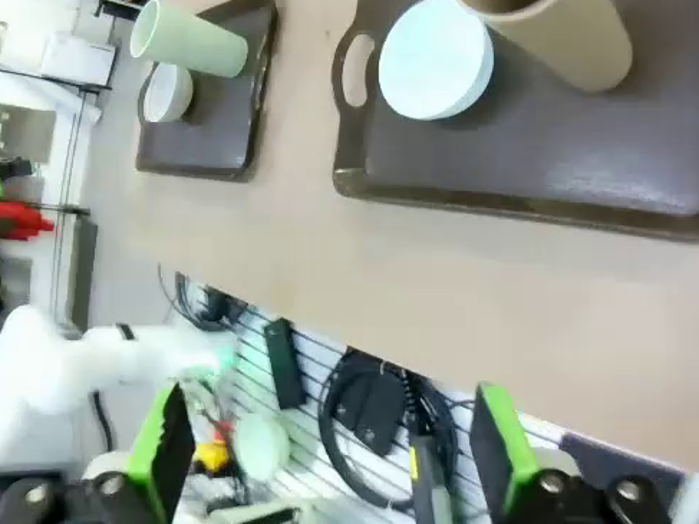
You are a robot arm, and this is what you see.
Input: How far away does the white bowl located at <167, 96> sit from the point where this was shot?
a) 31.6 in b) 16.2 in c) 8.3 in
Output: a
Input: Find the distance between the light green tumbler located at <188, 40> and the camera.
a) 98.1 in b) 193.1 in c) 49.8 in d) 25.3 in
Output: d
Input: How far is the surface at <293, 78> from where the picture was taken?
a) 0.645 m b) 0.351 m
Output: a
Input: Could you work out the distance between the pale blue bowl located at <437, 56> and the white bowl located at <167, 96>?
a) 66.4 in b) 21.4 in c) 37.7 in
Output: b
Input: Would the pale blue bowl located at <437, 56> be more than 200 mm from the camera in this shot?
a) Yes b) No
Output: a
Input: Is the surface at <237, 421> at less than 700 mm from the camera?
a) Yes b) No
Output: b
